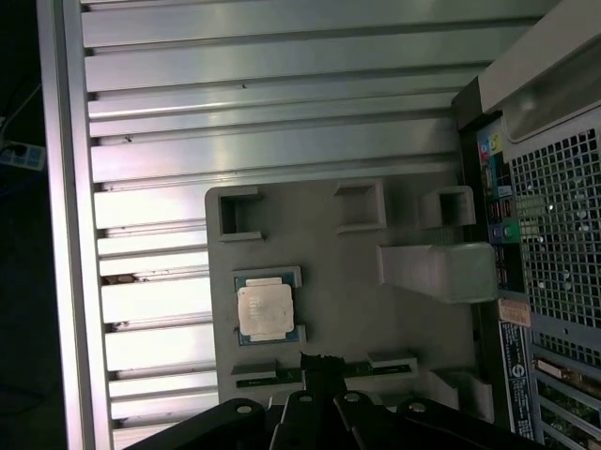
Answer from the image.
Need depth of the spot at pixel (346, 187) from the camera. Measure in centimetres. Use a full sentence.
Relative to the camera, the spot at pixel (346, 187) sits at a depth of 28.2 cm.
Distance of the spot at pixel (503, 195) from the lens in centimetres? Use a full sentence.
The spot at pixel (503, 195) has a depth from the camera of 28.1 cm.
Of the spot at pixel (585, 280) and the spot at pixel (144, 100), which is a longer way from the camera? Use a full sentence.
Out of the spot at pixel (585, 280) and the spot at pixel (144, 100), the one further from the camera is the spot at pixel (144, 100).
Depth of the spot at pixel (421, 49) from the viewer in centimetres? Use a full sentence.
The camera sees the spot at pixel (421, 49) at a depth of 33.0 cm.
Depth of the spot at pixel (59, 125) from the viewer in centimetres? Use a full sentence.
Along the camera's viewing axis, the spot at pixel (59, 125) is 31.6 cm out.
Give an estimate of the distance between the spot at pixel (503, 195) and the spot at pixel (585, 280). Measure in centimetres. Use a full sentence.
As the crow flies, the spot at pixel (503, 195) to the spot at pixel (585, 280) is 8.8 cm.
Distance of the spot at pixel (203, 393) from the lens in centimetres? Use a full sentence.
In this image, the depth of the spot at pixel (203, 393) is roughly 31.0 cm.
